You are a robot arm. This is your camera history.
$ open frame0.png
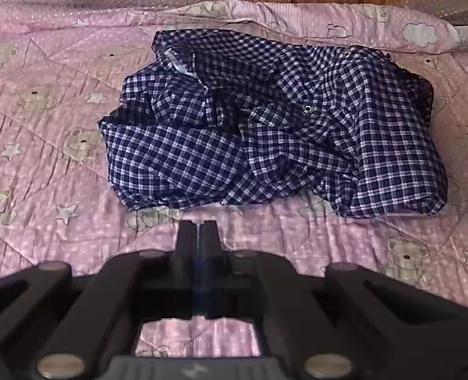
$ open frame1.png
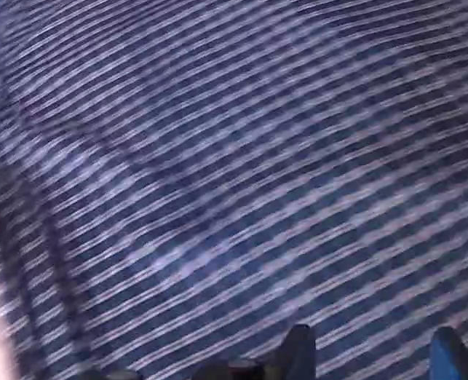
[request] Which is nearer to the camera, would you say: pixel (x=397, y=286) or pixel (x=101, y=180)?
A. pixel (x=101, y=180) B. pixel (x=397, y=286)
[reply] B.
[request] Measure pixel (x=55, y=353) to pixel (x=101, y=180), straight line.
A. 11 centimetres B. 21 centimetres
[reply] A.
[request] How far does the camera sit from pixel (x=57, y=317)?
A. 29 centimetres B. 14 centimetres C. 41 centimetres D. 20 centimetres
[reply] A.
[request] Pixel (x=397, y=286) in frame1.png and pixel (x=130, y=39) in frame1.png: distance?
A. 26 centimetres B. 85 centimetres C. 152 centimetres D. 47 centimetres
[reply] A.
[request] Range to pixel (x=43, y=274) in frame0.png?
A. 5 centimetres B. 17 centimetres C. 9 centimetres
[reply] C.
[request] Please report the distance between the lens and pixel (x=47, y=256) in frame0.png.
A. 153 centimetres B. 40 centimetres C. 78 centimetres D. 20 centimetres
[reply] B.
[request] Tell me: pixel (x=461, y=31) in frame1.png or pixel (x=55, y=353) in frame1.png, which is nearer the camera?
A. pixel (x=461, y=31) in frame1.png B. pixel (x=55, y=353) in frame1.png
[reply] B.
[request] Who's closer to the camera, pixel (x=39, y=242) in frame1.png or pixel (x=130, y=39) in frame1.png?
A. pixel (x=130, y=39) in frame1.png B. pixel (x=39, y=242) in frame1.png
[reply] B.
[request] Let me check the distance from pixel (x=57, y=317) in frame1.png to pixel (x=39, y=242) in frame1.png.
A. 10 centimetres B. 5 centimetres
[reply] B.
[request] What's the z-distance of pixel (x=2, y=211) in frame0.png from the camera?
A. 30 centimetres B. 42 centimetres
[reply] B.
